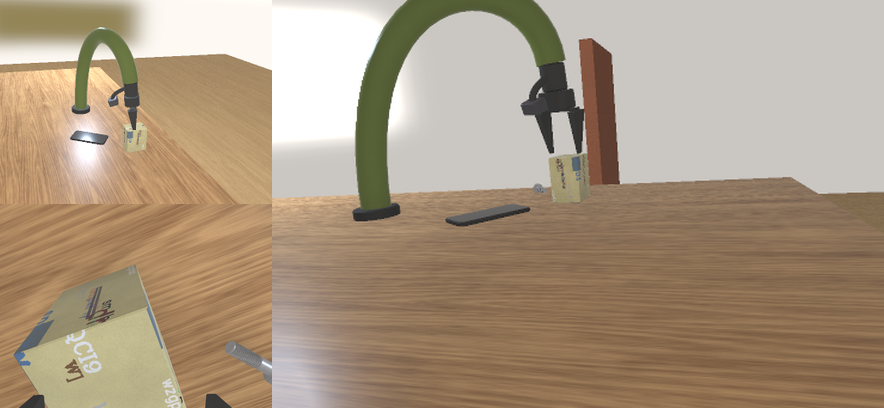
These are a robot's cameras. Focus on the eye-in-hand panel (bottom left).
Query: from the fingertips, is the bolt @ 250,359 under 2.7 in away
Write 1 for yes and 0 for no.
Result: 0
